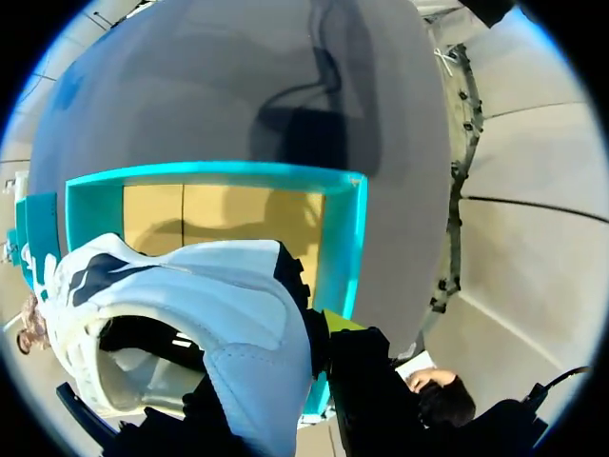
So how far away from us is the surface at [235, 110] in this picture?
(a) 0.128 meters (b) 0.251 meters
(b) 0.251 meters
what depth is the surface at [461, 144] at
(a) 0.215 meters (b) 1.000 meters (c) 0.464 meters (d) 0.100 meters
(b) 1.000 meters
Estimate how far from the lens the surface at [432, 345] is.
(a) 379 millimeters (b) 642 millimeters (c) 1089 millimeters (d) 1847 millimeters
(c) 1089 millimeters
